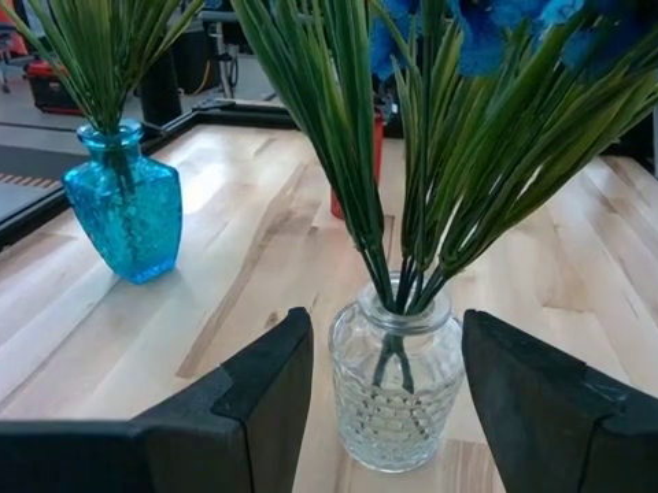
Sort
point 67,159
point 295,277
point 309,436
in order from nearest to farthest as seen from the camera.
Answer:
point 309,436 → point 295,277 → point 67,159

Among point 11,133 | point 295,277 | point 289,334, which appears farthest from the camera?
point 11,133

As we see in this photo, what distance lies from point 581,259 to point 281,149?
1.439ft

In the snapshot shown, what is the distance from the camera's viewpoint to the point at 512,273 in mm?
402

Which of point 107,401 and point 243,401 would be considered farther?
point 107,401

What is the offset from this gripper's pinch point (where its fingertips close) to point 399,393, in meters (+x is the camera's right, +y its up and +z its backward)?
(0.016, -0.045, -0.085)

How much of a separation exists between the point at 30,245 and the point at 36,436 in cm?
48.2

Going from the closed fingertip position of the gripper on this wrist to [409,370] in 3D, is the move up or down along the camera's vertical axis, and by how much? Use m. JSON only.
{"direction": "down", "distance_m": 0.034}

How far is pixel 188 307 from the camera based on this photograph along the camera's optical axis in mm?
361

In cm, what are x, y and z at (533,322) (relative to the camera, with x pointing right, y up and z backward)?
(16.3, -6.1, -34.4)

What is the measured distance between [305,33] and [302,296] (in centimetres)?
27.7

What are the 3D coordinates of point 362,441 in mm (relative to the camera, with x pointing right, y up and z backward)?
(18, -102, -229)

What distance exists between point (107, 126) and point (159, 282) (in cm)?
13.3

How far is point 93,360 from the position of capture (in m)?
0.311

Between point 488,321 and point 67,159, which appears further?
point 67,159

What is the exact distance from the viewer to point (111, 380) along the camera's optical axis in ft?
0.974

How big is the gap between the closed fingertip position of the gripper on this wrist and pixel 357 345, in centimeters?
9.8

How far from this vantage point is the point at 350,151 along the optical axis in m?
0.130

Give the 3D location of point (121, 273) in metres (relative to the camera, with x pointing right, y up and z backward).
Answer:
(-0.175, -0.023, -0.382)

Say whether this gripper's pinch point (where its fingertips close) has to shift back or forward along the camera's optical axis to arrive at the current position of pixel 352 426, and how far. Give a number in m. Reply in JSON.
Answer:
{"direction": "forward", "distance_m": 0.119}

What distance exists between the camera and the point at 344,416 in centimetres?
23.0

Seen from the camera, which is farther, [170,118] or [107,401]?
[170,118]

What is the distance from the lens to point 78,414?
0.274 meters

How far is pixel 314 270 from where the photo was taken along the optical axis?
406 mm

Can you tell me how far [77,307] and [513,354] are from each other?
36.7 centimetres

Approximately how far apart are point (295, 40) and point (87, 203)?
29.0 cm

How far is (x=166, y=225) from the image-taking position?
377mm
